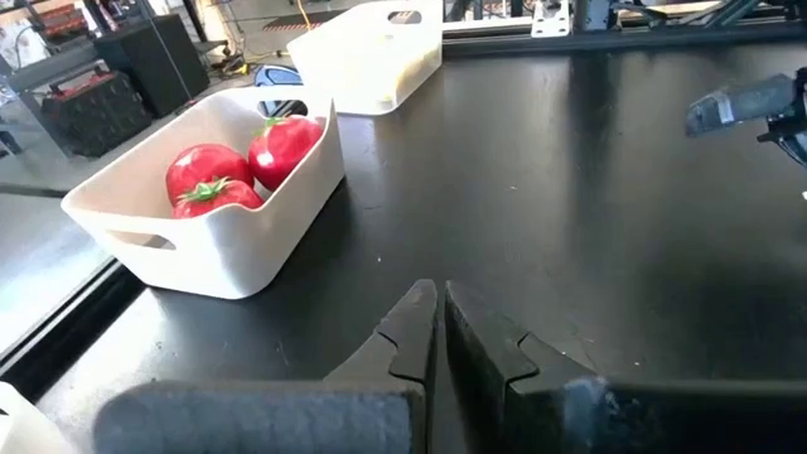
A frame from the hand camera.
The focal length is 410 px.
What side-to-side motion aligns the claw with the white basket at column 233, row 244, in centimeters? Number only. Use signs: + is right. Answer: -12.2
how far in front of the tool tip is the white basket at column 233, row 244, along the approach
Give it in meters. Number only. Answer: 0.148
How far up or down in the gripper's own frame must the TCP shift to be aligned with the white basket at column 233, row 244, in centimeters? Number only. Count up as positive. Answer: -4.3
